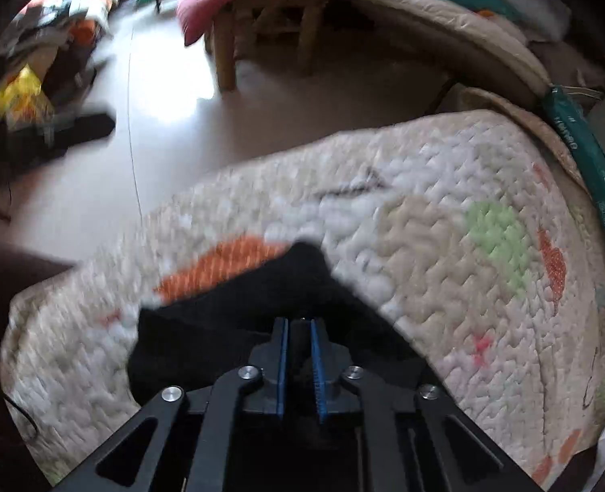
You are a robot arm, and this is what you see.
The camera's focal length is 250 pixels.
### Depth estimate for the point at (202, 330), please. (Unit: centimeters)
12.1 cm

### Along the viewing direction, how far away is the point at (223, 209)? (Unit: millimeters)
166 mm

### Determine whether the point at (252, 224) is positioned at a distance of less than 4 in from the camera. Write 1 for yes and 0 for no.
0

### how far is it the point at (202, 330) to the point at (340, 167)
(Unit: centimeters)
14.9 cm

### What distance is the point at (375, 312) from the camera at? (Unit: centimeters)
13.0 cm

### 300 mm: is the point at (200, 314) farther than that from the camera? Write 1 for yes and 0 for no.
0

